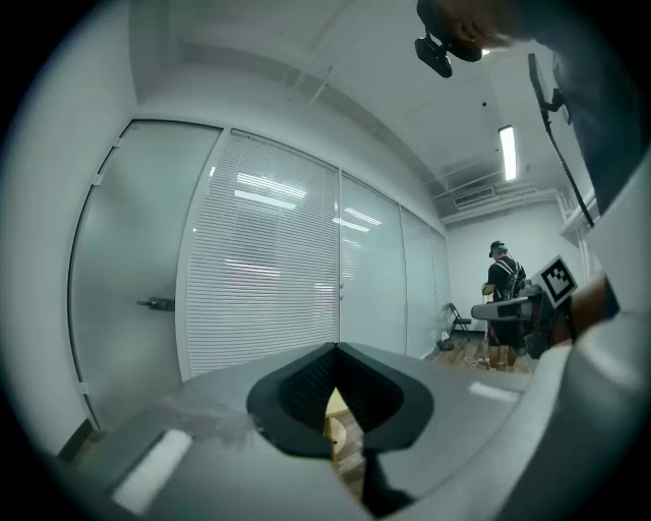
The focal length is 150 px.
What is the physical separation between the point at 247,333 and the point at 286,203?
0.974m

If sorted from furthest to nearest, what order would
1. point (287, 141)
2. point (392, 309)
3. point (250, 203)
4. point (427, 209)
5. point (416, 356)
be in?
1. point (427, 209)
2. point (416, 356)
3. point (392, 309)
4. point (287, 141)
5. point (250, 203)

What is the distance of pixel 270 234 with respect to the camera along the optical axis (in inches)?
40.92

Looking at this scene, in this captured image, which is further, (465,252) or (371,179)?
(465,252)

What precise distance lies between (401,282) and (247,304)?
166.4 cm

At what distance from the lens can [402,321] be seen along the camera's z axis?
5.626 ft

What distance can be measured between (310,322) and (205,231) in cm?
95.6

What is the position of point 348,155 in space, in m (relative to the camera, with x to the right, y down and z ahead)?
(0.242, -1.200, 1.545)

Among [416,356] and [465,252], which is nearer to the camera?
[416,356]

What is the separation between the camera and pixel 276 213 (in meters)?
1.081

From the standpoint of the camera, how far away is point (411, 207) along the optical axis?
216.4 centimetres

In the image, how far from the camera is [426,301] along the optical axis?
2122mm

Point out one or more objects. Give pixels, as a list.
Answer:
- standing person (501, 274)

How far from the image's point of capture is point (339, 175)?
1.429 metres

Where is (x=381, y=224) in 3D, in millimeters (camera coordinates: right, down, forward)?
(635, -416, 1698)

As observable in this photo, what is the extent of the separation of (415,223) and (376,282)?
4.505 feet

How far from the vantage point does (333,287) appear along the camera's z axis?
125.2 cm

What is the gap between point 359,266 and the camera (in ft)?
4.669
